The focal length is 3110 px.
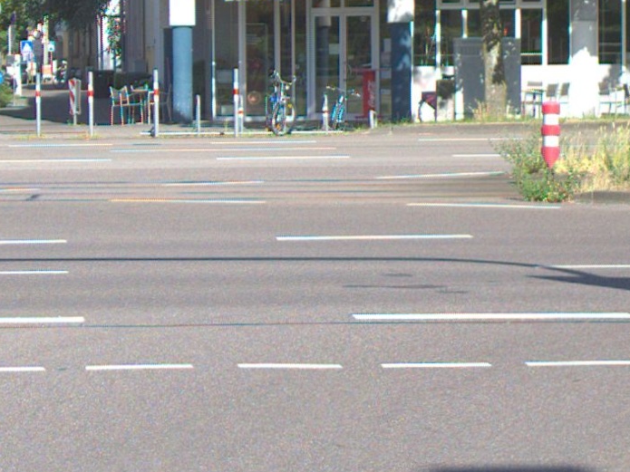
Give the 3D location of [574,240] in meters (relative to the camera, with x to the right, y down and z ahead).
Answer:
(1.91, 0.03, 23.04)

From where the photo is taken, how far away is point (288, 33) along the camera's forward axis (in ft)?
212

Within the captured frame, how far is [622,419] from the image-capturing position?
42.4 ft

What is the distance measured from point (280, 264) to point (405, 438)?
8236 millimetres

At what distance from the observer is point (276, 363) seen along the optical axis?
49.0 feet

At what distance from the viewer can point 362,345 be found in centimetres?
1585

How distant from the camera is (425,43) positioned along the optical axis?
201 ft

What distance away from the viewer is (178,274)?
20.1 metres

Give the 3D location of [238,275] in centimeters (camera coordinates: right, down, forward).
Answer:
(-49, 25, 2000)

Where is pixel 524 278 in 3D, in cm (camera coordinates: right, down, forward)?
(132, 27, 1971)

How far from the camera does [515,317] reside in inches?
674

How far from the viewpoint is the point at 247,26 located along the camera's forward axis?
64.8 m

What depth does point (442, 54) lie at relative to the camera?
205 ft
